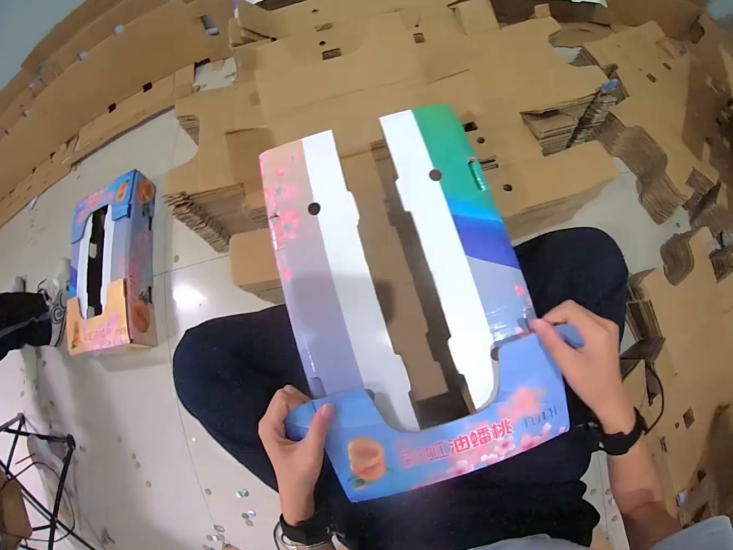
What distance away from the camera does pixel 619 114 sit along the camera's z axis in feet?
1.973

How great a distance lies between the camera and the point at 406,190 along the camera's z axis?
344mm

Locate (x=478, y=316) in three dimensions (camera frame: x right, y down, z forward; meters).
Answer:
(0.110, 0.042, 0.320)

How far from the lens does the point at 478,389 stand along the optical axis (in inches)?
12.22

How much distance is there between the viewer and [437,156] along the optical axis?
1.143 ft

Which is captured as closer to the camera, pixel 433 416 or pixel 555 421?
pixel 555 421

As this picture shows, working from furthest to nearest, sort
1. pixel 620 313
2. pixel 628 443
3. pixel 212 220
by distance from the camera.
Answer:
pixel 212 220
pixel 620 313
pixel 628 443

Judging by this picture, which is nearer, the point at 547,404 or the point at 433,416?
the point at 547,404

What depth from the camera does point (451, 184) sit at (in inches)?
13.50

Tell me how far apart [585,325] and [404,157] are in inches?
10.00

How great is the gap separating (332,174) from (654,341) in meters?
0.614

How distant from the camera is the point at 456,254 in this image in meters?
0.329

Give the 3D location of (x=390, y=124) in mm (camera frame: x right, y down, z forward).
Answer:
(24, -171, 358)

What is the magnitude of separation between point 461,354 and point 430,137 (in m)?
0.238

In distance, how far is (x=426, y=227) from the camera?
33.7 cm

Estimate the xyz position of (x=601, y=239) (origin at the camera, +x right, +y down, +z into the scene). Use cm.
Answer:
(31.1, -4.4, 36.8)

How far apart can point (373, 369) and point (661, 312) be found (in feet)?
1.839

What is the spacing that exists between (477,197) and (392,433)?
0.258 meters

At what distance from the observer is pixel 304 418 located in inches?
11.70

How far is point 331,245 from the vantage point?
1.128 feet

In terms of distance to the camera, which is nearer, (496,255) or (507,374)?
(507,374)

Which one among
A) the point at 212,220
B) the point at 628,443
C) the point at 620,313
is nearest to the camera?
the point at 628,443

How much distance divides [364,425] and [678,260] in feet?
2.383
